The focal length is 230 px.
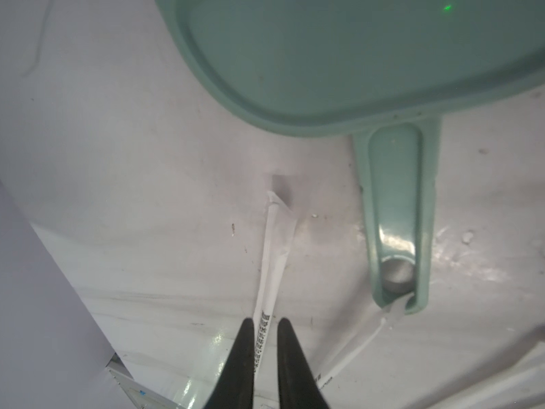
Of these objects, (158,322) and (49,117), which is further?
(158,322)

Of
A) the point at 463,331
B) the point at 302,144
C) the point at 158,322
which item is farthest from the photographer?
the point at 158,322

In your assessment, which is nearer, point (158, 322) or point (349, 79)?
point (349, 79)

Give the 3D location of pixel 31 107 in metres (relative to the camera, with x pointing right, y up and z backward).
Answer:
(-0.127, 0.048, -0.118)

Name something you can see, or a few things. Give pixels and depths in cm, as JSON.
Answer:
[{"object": "teal dustpan", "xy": [372, 52], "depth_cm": 5.9}]

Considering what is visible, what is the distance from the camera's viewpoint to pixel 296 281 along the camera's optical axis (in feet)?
0.405

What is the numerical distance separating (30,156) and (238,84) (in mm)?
159

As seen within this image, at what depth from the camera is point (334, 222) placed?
0.096 m

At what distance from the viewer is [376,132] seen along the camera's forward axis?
6.8 centimetres

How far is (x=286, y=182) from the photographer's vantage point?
9.3 cm

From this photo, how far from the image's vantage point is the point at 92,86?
0.098 m

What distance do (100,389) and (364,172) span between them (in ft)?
1.907

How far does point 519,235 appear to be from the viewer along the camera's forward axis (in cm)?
7.6

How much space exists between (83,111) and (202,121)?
0.066 m

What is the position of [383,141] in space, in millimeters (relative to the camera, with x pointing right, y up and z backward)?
(33, 18, -69)

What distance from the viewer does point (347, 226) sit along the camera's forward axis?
0.095 m

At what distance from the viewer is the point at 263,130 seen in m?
0.084

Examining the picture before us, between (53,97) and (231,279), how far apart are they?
0.418 ft
